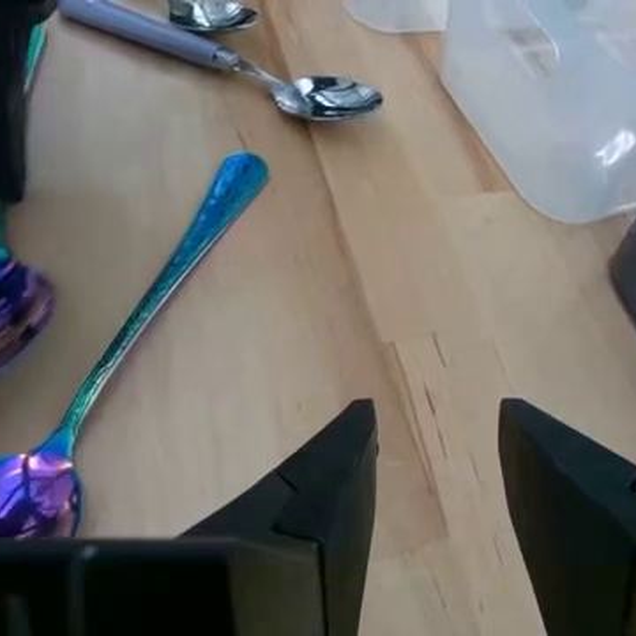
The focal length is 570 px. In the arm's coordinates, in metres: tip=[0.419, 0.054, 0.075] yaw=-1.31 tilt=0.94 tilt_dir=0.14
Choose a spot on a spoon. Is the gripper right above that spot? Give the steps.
Spoon: at (9, 497)
Where the gripper would land: (380, 525)
Error right in the picture ≈ -0.103 m
Error up in the picture ≈ -0.002 m
Picture right, in the arm's axes = (cos(yaw), sin(yaw)) = (cos(-1.31), sin(-1.31)) = (0.258, -0.966)
Picture up, in the arm's axes = (-sin(yaw), cos(yaw)) = (0.966, 0.258)
Move = error right × picture right + error up × picture up = -0.103 × (0.258, -0.966) + (-0.002) × (0.966, 0.258) = (-0.029, 0.099) m
New position = tip + move = (0.419, 0.054) + (-0.029, 0.099) = (0.390, 0.153) m
Distance to move = √((-0.029)² + 0.099²) = 0.103 m
Lined up (within 0.02 m)? 0.103 ≥ 0.02, so no
